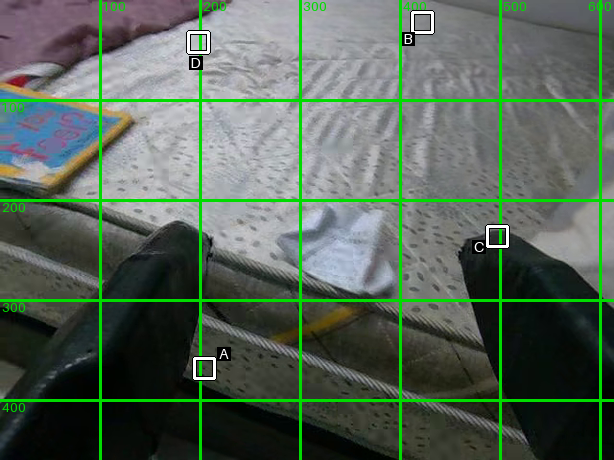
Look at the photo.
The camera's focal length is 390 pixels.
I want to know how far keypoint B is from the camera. About 43 in.
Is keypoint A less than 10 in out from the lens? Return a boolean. False
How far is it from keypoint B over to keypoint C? About 47 in.
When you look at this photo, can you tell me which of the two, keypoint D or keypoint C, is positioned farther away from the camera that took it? Keypoint D.
